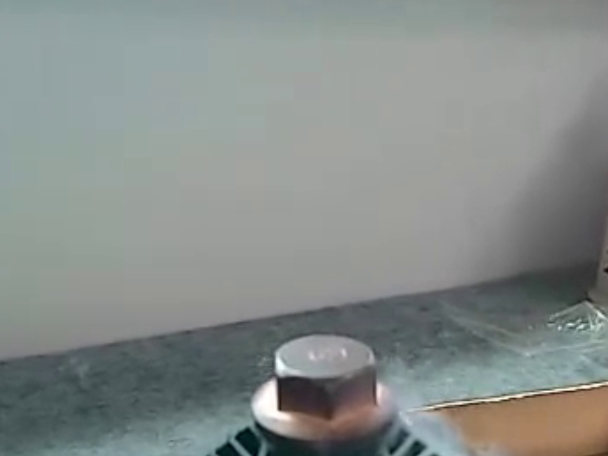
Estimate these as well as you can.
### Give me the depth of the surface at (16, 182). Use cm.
Roughly 46.5 cm.

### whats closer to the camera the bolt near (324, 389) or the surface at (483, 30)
The bolt near (324, 389).

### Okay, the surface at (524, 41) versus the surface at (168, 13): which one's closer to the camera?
The surface at (168, 13).

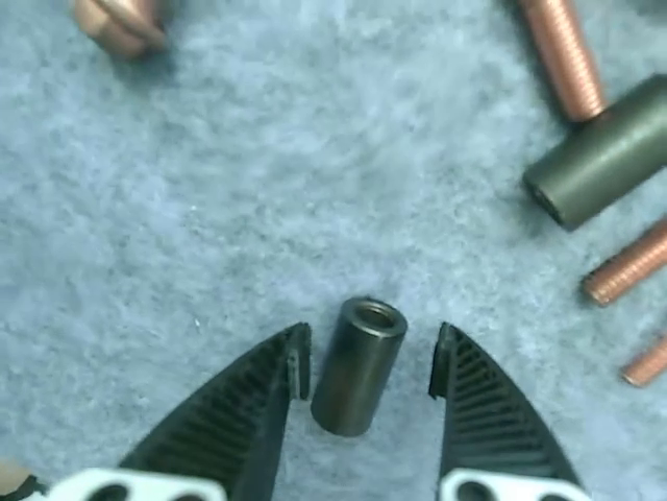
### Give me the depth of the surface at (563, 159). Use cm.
Roughly 10.2 cm.

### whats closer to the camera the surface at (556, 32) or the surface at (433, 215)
The surface at (556, 32).

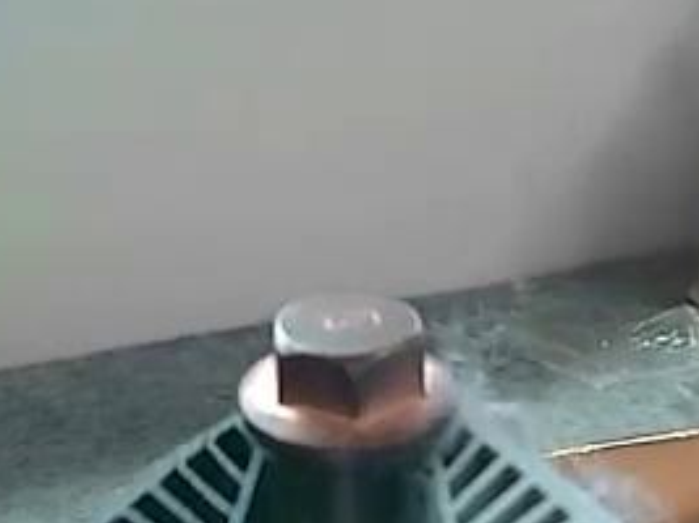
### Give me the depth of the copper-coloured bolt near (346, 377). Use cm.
Roughly 12.0 cm.

